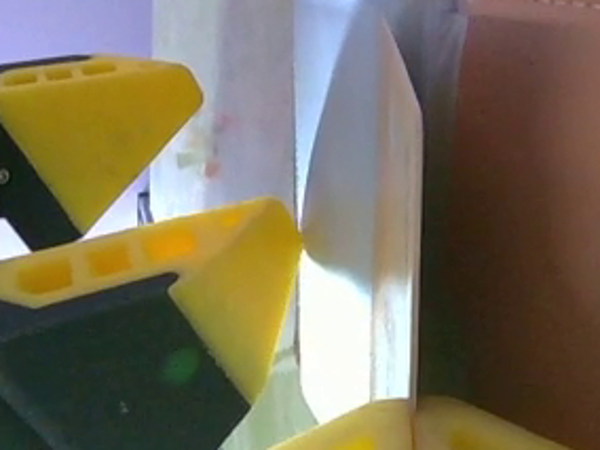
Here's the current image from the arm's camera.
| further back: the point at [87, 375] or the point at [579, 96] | the point at [87, 375] |
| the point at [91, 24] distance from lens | 691 mm |
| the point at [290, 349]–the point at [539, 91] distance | 170 mm |
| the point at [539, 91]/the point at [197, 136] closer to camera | the point at [539, 91] |
